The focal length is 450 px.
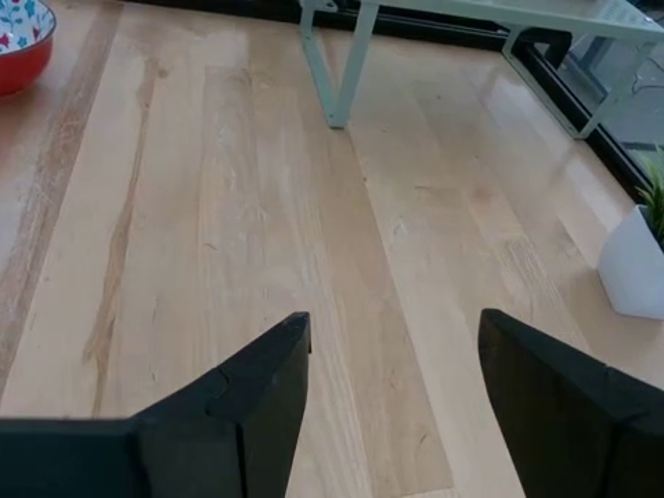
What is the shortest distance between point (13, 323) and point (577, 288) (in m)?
0.400

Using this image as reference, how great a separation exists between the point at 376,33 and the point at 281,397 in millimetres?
627

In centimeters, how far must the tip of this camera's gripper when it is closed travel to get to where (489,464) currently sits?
19.6

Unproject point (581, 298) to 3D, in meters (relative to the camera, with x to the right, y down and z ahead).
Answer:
(0.204, 0.040, 0.355)

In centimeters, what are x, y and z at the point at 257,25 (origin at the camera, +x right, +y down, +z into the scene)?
(-9.2, -28.0, 56.2)

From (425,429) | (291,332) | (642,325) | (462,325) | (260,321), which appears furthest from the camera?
(642,325)

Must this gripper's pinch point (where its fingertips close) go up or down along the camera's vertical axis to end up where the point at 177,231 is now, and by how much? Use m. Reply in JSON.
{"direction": "up", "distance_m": 0.032}

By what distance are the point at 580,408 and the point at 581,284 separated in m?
0.348

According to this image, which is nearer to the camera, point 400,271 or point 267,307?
point 267,307

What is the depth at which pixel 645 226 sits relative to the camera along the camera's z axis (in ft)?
1.048

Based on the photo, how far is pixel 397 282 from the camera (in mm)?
331

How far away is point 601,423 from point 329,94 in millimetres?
452

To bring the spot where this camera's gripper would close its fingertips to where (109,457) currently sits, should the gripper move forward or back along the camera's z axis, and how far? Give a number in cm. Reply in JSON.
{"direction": "back", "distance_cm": 7.4}

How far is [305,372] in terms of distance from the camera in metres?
0.096

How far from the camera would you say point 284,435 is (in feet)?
0.263

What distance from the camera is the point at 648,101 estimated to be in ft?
9.018

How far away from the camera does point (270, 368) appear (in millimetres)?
73

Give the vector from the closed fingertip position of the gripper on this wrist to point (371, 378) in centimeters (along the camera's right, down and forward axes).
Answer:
(1.0, 6.1, 16.8)

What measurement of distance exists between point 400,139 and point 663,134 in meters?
2.808

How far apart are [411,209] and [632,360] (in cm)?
20.6

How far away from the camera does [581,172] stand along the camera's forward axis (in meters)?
0.480

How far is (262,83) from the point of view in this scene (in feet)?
1.559

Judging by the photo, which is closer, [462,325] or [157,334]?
[157,334]

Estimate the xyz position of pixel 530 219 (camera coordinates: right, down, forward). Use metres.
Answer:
(0.185, -0.028, 0.410)

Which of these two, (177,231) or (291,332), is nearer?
(291,332)

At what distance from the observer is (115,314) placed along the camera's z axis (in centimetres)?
27.5

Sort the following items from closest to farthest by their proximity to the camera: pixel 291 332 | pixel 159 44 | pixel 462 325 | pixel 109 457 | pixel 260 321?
pixel 109 457 → pixel 291 332 → pixel 260 321 → pixel 462 325 → pixel 159 44
